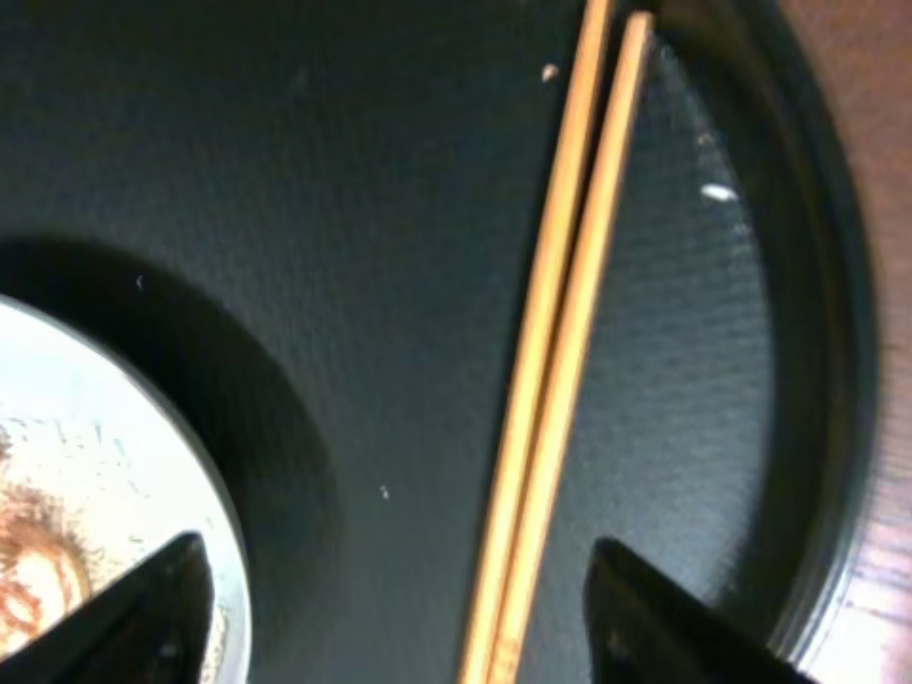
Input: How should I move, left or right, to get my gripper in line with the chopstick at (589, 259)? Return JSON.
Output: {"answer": "right"}
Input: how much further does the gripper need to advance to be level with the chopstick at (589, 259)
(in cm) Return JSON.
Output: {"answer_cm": 8.0}
